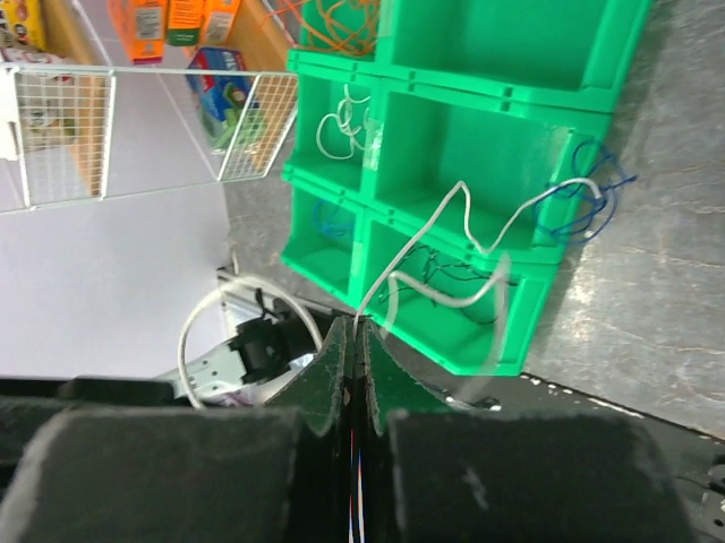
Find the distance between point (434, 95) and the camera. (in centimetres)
35.4
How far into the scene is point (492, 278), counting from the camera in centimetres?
42.9
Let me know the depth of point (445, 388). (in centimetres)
53.4
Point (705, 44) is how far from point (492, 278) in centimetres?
23.2
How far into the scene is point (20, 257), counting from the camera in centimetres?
67.0
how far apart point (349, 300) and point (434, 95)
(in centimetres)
23.7
